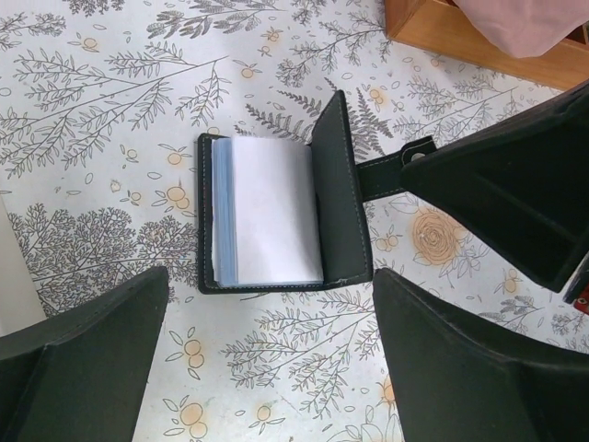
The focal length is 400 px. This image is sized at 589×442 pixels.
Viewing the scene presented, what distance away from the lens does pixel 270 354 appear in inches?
9.67

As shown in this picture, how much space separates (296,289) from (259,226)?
0.164ft

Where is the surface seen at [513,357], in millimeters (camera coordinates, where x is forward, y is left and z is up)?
(71, -38, -24)

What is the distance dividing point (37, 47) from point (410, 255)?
0.291 m

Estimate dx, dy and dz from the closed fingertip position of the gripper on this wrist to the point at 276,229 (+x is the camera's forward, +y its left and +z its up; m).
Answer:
(0.095, 0.002, 0.015)

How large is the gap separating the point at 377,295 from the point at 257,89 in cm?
19.8

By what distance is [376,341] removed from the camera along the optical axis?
272 mm

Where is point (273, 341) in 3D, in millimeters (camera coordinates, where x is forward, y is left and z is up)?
(249, 13, -76)

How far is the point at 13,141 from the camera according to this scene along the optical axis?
8.89 inches

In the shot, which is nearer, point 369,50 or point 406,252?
point 406,252

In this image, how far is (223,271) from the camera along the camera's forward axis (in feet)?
0.777

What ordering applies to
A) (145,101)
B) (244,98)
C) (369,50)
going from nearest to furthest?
1. (145,101)
2. (244,98)
3. (369,50)

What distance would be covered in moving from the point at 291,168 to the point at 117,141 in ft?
0.368

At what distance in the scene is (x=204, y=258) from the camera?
0.242 metres

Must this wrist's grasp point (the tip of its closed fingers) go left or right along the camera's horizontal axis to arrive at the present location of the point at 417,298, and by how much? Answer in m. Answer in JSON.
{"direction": "right", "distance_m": 0.043}

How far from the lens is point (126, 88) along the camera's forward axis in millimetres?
257

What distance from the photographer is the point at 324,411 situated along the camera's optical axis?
0.248 meters

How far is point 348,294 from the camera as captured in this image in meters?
0.274

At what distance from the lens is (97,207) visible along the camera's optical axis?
233 mm

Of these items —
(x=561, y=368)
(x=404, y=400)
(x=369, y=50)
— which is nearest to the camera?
(x=561, y=368)

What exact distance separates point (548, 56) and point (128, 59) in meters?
0.356

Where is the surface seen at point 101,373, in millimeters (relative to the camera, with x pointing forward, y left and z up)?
(91, 46, -36)

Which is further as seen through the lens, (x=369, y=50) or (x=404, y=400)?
(x=369, y=50)

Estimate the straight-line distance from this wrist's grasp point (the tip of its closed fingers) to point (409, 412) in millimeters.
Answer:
65

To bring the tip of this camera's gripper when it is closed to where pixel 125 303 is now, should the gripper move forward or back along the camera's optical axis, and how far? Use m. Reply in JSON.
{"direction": "back", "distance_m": 0.043}

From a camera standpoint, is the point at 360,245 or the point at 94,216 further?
the point at 94,216

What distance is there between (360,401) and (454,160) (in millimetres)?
171
